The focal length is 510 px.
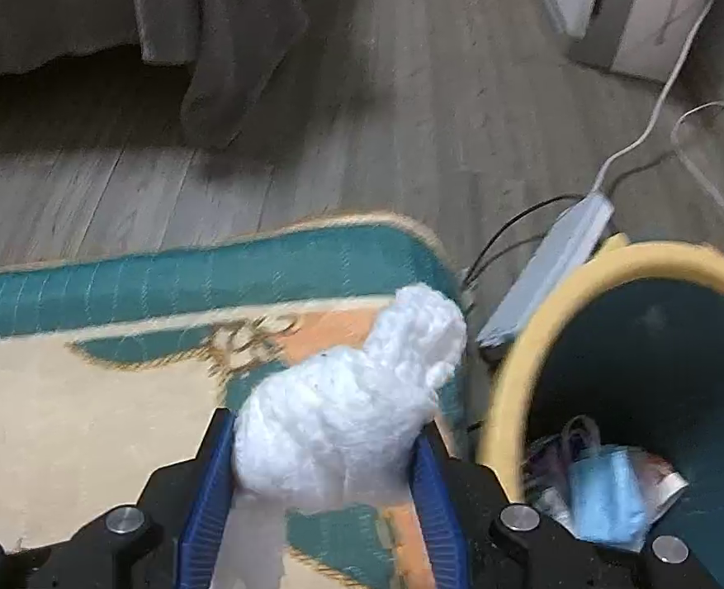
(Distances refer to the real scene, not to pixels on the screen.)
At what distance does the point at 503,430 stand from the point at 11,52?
0.783 metres

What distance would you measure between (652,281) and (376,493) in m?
0.237

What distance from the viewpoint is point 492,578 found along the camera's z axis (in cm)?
6.5

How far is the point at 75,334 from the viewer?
0.859ft

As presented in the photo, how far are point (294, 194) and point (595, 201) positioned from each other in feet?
1.185

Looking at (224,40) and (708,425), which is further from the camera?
(224,40)

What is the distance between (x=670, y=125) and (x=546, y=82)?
0.757 ft

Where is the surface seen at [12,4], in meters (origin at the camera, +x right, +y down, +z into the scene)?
(-0.463, -0.400, 0.484)

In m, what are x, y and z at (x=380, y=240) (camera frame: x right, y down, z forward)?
(0.011, -0.031, 0.296)

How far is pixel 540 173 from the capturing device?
2.109 feet

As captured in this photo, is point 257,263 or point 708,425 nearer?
point 257,263

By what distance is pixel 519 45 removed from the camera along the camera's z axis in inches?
31.41

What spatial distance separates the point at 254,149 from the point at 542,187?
38.8 centimetres

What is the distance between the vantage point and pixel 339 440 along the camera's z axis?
0.334ft

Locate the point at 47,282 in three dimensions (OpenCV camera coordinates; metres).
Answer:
(-0.197, -0.009, 0.276)

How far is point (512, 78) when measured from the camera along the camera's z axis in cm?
74.3

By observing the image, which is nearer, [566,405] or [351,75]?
[566,405]

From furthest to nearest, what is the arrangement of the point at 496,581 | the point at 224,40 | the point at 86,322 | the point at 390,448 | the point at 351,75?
the point at 351,75 → the point at 224,40 → the point at 86,322 → the point at 390,448 → the point at 496,581

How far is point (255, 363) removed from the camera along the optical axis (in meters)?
0.256

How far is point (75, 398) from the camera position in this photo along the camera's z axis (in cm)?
24.9

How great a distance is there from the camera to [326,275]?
278mm

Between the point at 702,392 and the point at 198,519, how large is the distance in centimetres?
37.8

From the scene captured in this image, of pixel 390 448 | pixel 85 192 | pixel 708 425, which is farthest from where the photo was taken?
pixel 85 192
